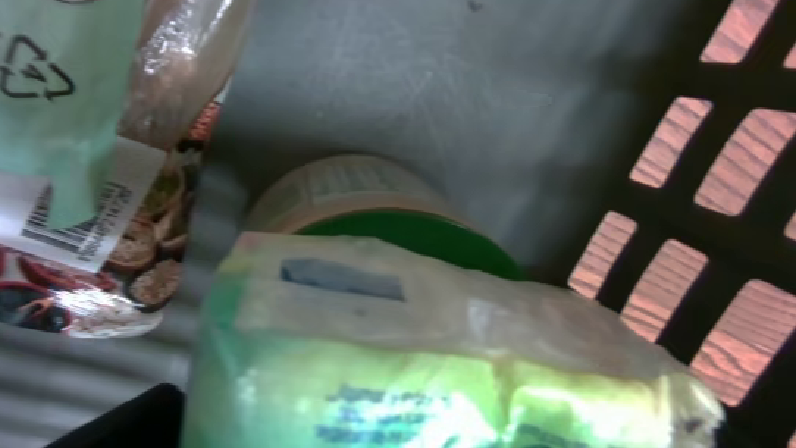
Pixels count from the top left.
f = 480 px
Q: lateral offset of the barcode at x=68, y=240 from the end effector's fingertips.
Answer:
Just about 74 mm to the left.
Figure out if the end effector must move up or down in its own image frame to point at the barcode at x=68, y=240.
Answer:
Go up to aim at the barcode at x=68, y=240.
